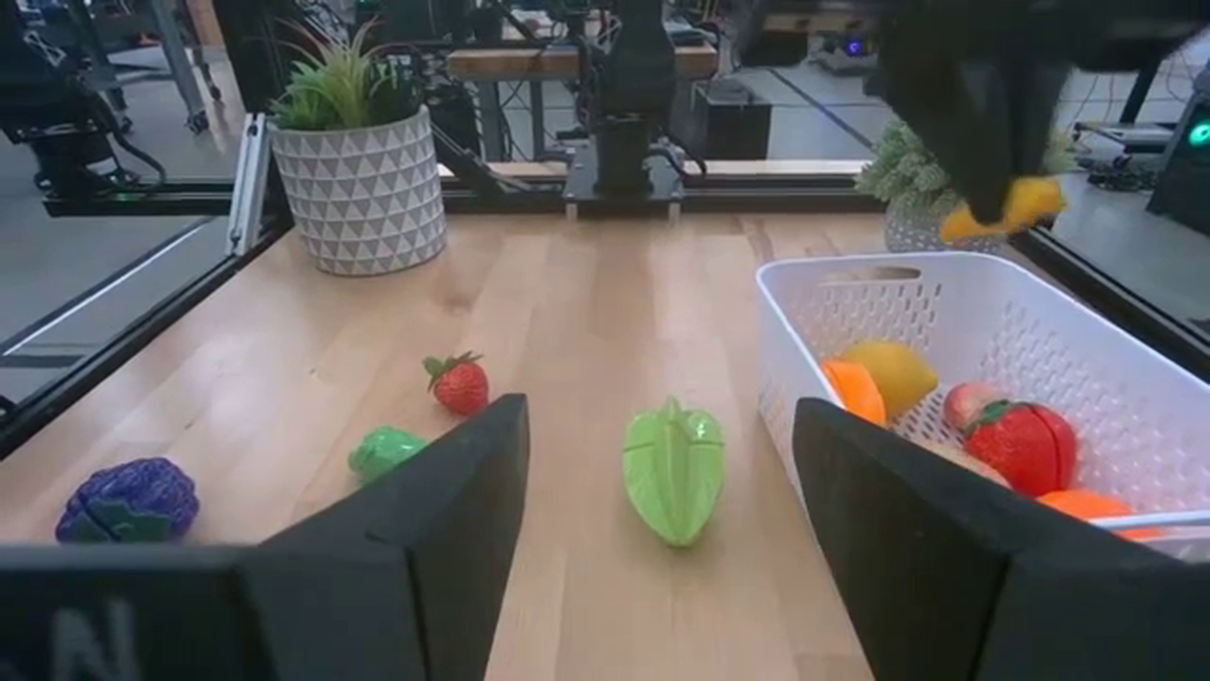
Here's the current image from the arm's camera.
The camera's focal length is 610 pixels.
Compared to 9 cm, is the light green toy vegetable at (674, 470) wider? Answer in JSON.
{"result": false}

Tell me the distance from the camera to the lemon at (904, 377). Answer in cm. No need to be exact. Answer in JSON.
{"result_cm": 33}

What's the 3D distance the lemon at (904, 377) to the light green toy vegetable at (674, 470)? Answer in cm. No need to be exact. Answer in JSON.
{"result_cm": 15}

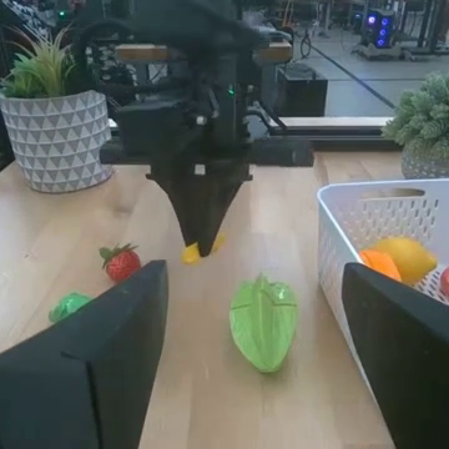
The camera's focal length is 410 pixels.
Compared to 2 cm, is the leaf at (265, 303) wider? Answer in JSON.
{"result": true}

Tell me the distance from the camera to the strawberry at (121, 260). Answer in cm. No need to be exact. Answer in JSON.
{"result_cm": 36}

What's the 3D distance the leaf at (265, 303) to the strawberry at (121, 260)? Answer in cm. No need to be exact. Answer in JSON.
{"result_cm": 14}

